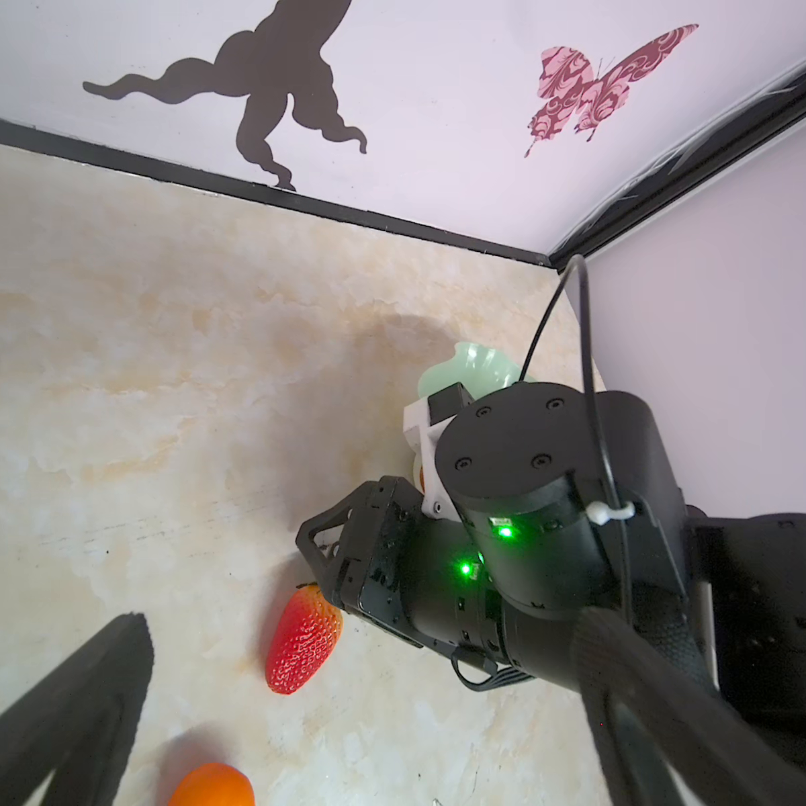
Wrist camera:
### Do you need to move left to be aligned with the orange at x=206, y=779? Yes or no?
Yes.

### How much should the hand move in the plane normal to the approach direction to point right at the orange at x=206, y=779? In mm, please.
Left: 75 millimeters, then down: 180 millimeters.

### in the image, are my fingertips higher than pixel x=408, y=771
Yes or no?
Yes.

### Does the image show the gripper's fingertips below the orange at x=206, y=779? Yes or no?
No.

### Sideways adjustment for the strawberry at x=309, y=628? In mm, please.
Left: 29 millimeters.

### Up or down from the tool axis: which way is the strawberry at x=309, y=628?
Down.

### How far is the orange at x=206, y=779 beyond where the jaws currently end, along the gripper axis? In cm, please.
Roughly 6 centimeters.

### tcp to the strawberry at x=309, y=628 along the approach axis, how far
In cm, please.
Roughly 13 centimeters.

